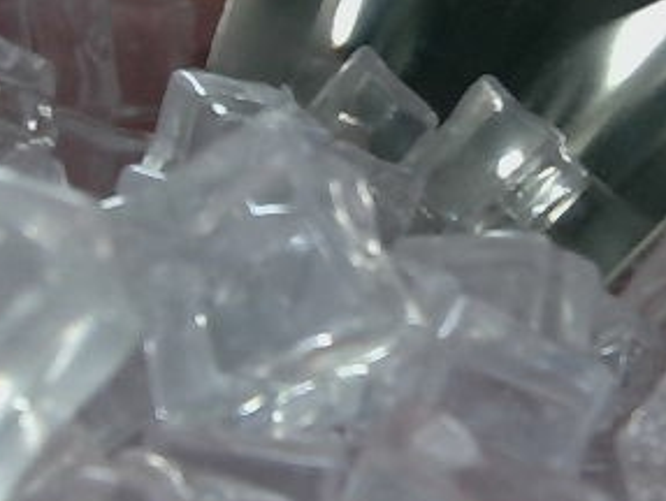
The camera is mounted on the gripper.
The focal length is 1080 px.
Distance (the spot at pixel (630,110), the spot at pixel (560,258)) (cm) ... 3.7
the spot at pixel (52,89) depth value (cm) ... 19.7
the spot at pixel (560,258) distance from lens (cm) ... 15.3
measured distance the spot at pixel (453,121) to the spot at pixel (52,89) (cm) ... 7.4
